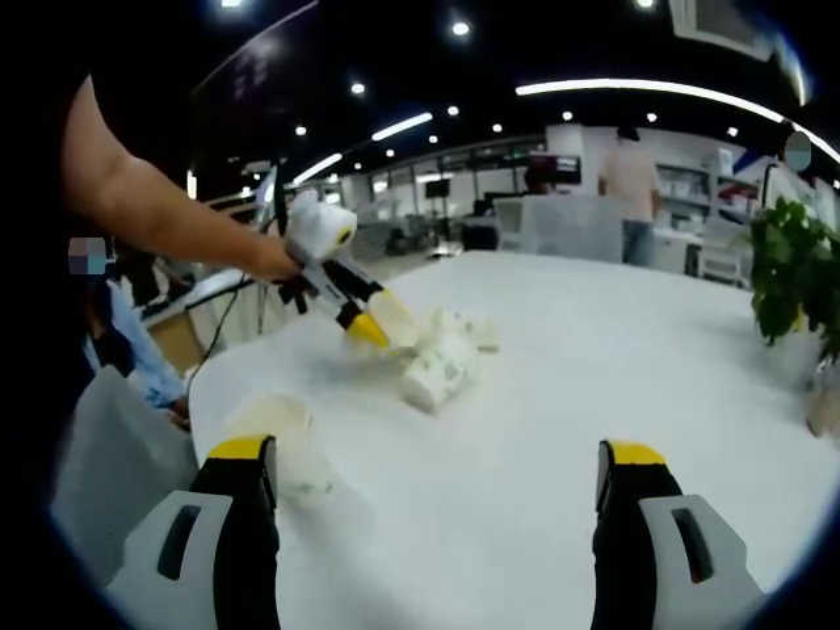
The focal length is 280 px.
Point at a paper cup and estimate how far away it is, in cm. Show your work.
Location: (444, 366)
Edge pixels: (409, 402), (471, 341)
Size in pixels = √((471 − 409)² + (402 − 341)²) = 87 px
True size ≈ 10.9 cm
Distance from the camera = focal length × true size ÷ size in pixels = 280 × 10.9 ÷ 87 = 35.1 cm
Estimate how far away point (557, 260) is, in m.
0.971
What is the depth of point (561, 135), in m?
3.862
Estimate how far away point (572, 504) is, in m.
0.173
